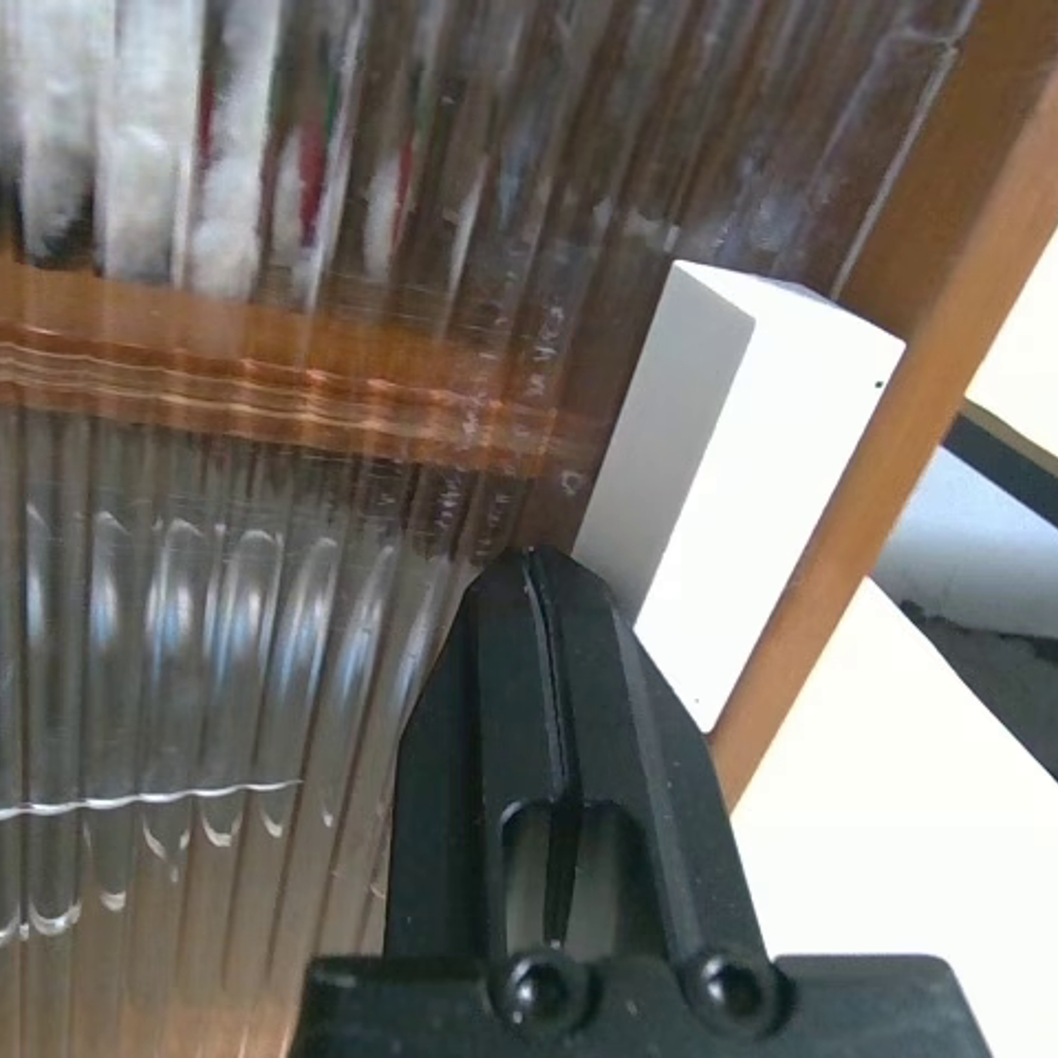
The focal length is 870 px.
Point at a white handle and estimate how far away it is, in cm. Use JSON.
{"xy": [735, 497], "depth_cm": 8.6}
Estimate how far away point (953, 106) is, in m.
0.09
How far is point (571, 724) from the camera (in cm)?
7.3
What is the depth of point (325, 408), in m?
0.11
